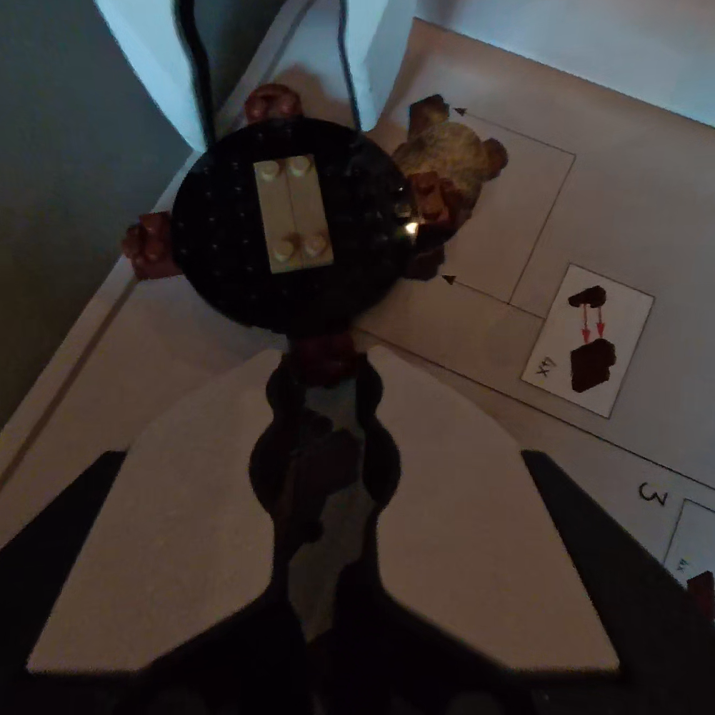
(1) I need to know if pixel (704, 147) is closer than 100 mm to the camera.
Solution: no
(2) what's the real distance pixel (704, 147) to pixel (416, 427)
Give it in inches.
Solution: It comes to 5.3 in.
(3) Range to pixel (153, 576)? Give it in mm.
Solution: Around 70 mm.
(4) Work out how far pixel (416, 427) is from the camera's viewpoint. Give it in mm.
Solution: It's roughly 100 mm from the lens.
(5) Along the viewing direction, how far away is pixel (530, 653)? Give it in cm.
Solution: 6.3 cm.
